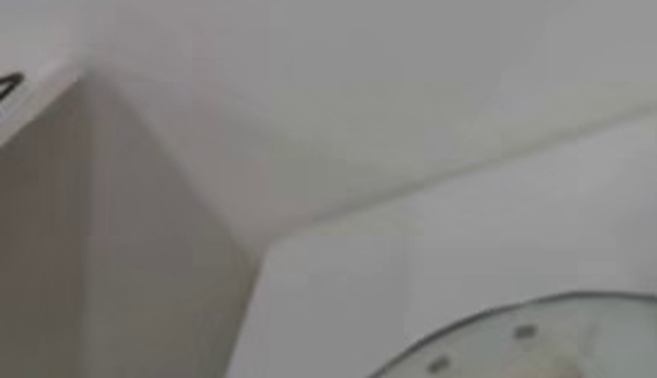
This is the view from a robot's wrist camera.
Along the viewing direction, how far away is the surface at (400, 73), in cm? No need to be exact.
Around 66 centimetres.
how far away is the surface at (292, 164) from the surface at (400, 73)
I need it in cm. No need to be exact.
13 centimetres
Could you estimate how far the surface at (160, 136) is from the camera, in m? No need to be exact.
The surface at (160, 136) sits about 0.72 metres away.
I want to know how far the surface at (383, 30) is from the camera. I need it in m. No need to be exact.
About 0.65 metres from the camera.
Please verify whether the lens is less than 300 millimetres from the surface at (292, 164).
no
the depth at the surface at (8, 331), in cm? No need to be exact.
That's 82 centimetres.
